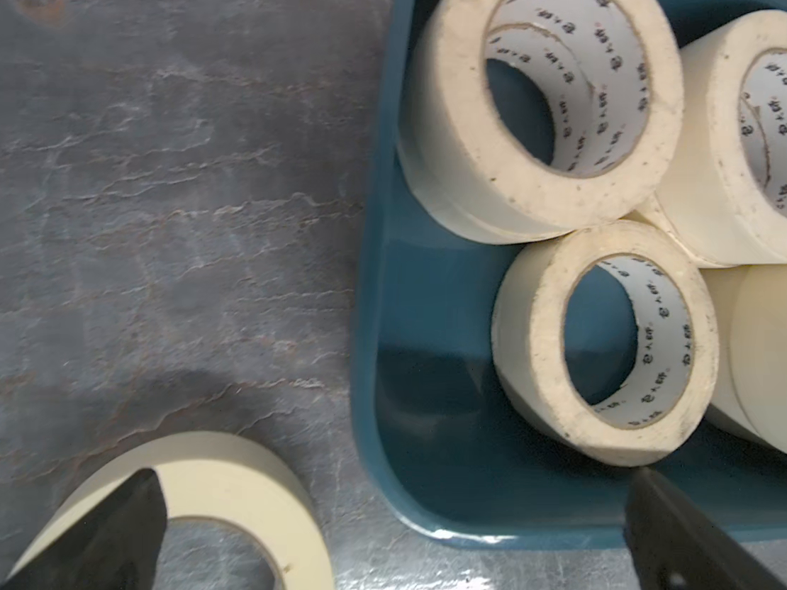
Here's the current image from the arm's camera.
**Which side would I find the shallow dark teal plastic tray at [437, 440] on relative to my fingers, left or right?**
Right

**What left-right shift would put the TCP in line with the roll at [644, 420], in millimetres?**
Right by 126 millimetres

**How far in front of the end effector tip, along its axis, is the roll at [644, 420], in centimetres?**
10.7 centimetres

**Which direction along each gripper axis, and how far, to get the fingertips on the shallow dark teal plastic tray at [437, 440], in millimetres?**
Right by 23 millimetres, down by 102 millimetres, forward by 99 millimetres

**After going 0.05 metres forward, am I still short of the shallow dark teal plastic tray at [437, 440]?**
Yep

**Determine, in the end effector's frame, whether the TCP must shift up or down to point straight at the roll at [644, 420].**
Down

